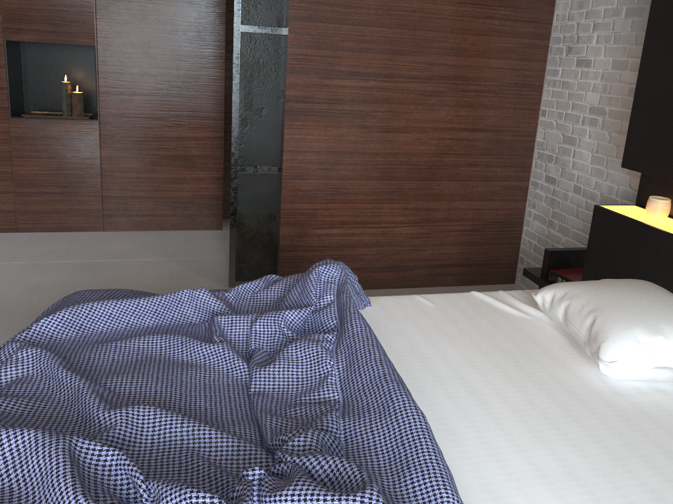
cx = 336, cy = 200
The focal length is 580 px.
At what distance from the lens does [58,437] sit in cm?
103

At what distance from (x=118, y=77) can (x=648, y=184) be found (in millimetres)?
3268

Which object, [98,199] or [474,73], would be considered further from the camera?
[98,199]

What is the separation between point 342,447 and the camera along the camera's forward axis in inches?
45.7

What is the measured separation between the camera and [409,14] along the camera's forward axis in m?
3.09

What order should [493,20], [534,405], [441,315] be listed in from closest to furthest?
[534,405], [441,315], [493,20]

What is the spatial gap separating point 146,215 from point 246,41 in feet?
5.88

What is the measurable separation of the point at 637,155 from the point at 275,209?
1.83 m

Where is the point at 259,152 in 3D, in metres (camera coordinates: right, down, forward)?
(-0.42, -0.26, 3.17)

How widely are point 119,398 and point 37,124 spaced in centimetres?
314

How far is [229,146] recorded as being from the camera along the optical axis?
4546 millimetres

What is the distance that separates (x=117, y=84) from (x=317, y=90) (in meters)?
1.67

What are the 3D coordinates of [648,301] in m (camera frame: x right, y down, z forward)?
(1.00, 0.33, 1.87)

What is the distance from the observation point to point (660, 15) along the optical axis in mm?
2322

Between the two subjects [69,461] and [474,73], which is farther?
[474,73]

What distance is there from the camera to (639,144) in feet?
7.97

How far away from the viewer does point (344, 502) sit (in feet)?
2.94

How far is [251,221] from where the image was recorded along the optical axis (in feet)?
10.7

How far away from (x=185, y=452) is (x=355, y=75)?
7.53 feet

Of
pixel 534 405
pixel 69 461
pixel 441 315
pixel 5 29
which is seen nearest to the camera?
pixel 69 461

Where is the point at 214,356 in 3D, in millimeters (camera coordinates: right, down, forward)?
(-325, 418, 1550)

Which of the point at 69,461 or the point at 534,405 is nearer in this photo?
the point at 69,461

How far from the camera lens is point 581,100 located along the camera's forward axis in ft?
10.0
